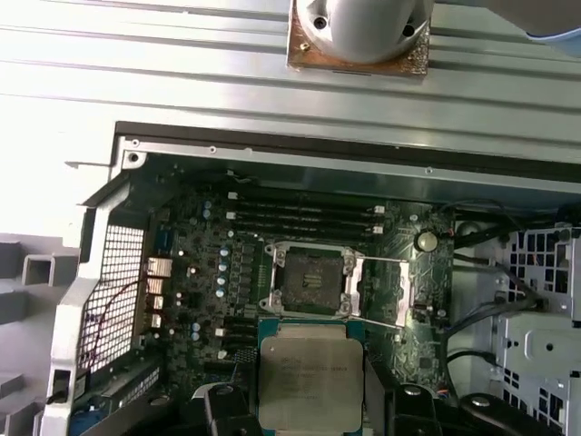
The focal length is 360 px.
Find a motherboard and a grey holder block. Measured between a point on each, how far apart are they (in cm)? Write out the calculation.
Motherboard: pixel (257, 253), depth: about 37.1 cm
Grey holder block: pixel (55, 270), depth: about 35.0 cm
Offset in the image plane: about 19.7 cm
Depth offset = 37.1 - 35.0 = 2.1 cm
Straight-line distance = sqrt(offset in the image plane^2 + depth offset^2) = sqrt(19.7^2 + 2.1^2) = 19.8 cm
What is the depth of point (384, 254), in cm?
37.0
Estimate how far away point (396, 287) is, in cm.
36.7
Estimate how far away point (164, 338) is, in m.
0.362
